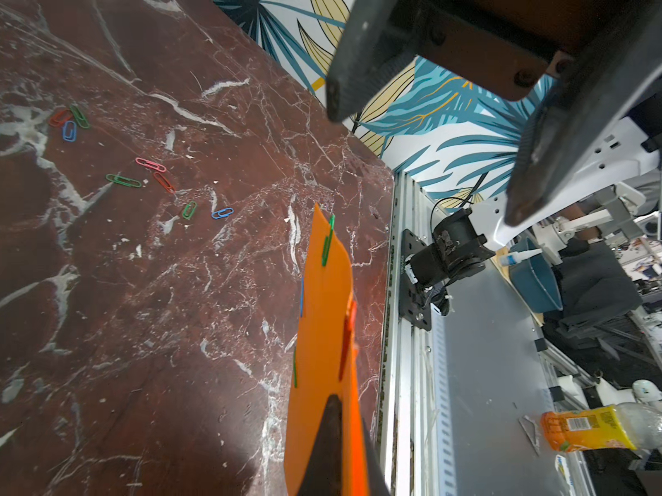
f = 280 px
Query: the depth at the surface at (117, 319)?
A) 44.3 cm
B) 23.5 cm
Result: B)
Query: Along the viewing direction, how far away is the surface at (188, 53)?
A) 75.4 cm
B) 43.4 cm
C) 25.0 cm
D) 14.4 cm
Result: B)
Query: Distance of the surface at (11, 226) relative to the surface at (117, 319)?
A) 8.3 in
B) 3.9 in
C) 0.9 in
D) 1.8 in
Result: B)
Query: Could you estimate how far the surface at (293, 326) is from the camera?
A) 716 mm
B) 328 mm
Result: B)
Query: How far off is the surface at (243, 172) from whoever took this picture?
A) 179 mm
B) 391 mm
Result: B)
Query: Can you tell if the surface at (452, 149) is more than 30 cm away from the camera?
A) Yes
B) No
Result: A)
